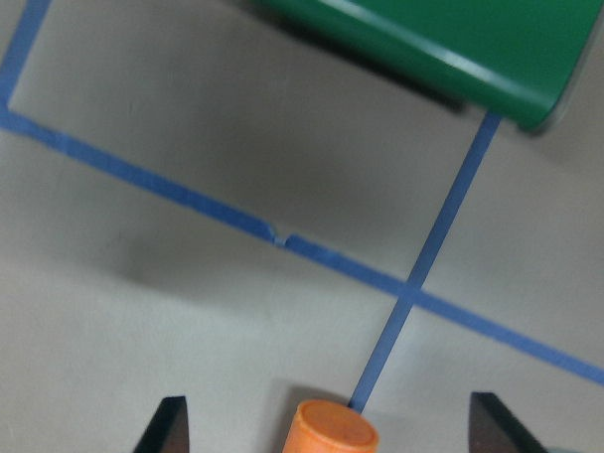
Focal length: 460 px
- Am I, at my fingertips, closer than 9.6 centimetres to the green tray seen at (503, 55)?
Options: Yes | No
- No
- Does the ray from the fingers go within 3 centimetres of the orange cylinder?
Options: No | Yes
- No
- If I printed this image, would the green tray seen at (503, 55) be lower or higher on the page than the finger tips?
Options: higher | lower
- higher
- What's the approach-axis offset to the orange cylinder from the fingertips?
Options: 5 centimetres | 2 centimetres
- 5 centimetres
